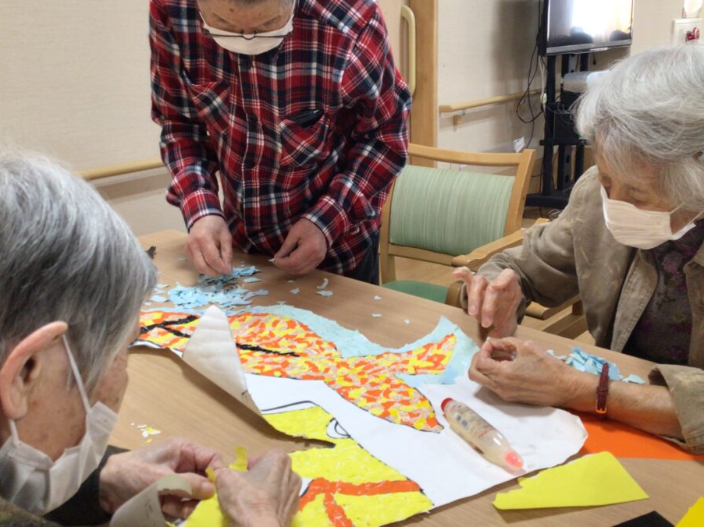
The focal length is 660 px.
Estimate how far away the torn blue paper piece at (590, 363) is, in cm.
125.3
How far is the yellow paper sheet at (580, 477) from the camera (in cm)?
93.2
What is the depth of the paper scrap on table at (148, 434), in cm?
110.7
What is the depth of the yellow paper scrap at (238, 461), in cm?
97.7
